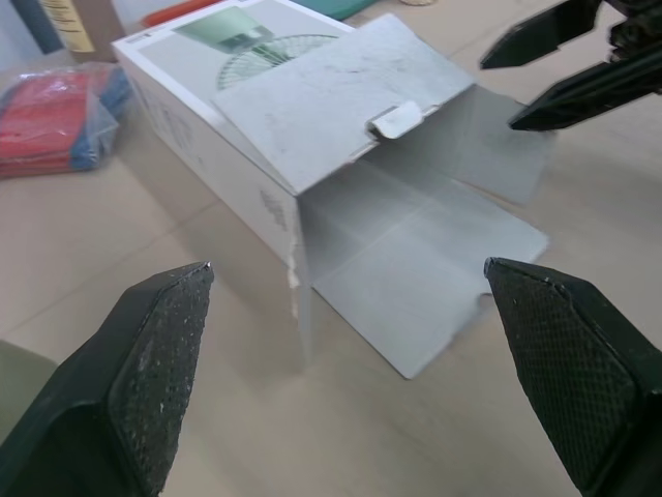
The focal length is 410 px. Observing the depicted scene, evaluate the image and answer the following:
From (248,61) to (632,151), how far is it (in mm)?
308

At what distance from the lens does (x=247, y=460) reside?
0.20 m

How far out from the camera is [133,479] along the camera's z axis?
0.06 meters

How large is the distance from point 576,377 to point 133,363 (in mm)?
72

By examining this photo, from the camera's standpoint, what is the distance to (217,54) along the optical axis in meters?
0.29

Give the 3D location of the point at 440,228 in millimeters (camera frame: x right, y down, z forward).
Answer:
(76, -13, 287)

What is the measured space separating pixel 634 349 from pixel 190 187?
32.1cm

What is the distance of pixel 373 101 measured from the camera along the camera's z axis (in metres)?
0.23

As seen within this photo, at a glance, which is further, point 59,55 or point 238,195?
point 59,55

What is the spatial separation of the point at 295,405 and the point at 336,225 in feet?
0.42

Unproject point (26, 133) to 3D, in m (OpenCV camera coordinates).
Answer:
(-0.267, -0.100, 0.350)

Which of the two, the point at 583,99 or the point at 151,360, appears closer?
the point at 151,360

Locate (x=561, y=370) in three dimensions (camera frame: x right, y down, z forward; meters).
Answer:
(0.041, 0.022, 0.072)

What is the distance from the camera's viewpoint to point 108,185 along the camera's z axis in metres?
0.34

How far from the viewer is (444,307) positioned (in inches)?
9.80

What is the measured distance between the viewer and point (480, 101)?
0.26m

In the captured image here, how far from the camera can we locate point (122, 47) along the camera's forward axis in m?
0.31

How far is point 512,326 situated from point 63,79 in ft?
1.56

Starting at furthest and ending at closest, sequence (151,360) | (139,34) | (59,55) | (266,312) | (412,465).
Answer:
(59,55)
(139,34)
(266,312)
(412,465)
(151,360)

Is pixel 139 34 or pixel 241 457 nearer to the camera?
pixel 241 457

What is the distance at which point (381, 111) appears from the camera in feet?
0.76

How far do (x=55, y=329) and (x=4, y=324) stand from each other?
0.118 ft

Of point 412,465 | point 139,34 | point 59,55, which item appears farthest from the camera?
point 59,55
